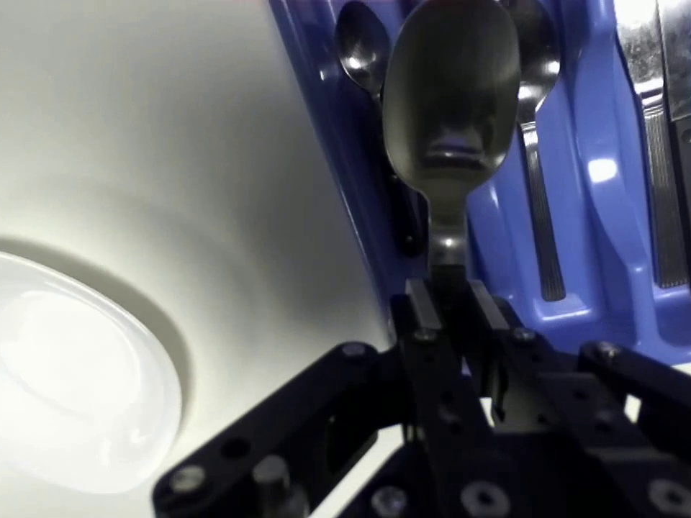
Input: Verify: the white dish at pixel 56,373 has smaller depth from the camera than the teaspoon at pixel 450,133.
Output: no
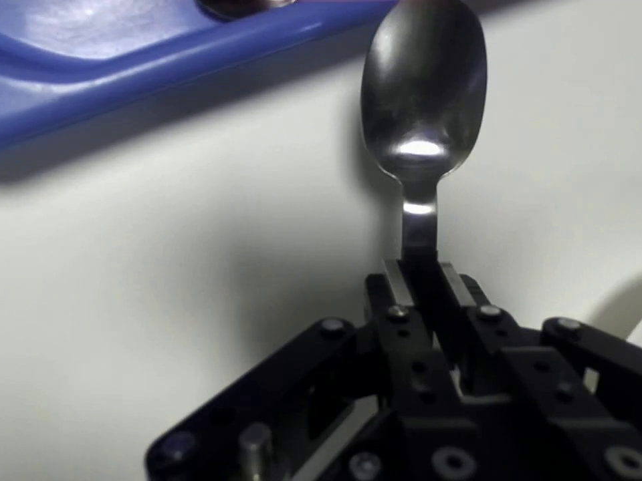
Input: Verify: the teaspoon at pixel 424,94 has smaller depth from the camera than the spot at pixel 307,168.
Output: yes
